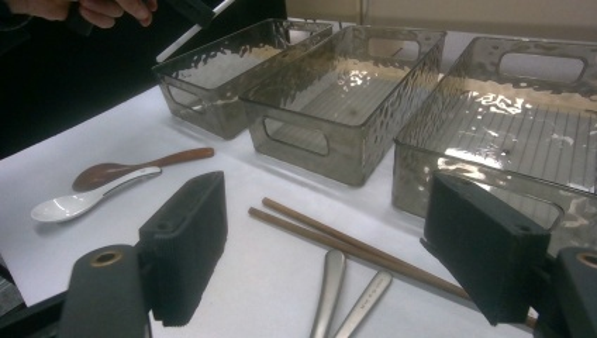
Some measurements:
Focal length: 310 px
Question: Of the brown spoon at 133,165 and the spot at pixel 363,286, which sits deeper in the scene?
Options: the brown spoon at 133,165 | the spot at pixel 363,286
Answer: the brown spoon at 133,165

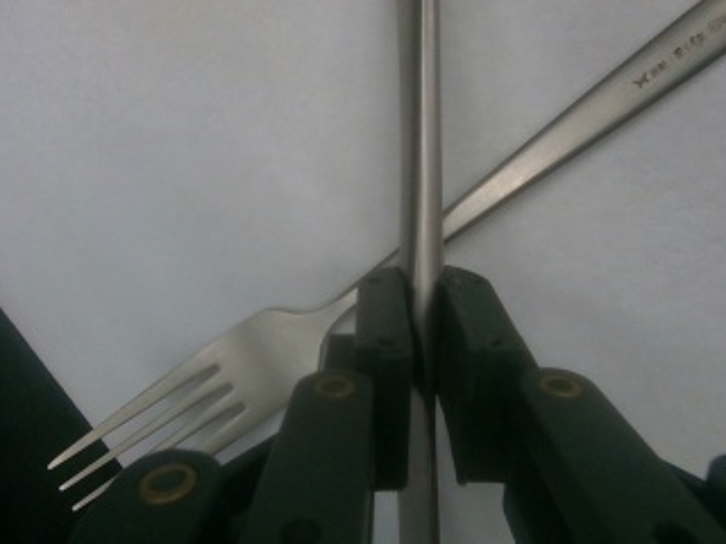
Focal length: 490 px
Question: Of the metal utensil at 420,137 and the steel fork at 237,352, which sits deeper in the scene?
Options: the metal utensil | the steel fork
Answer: the steel fork

